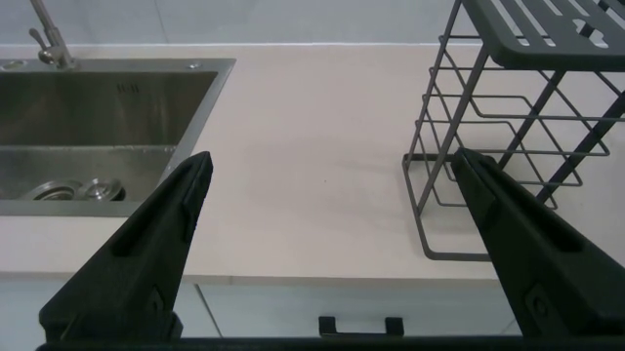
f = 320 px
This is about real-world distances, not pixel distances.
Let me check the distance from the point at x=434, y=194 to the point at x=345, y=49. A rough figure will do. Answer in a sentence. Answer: The point at x=434, y=194 and the point at x=345, y=49 are 0.46 m apart.
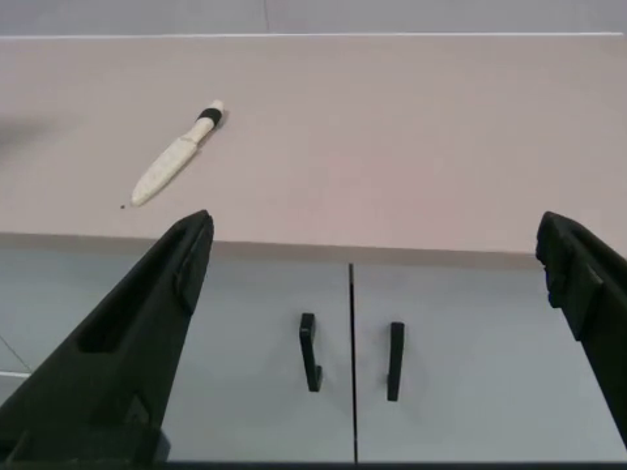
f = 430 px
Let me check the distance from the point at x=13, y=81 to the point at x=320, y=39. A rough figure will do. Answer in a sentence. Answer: The point at x=13, y=81 and the point at x=320, y=39 are 0.42 m apart.
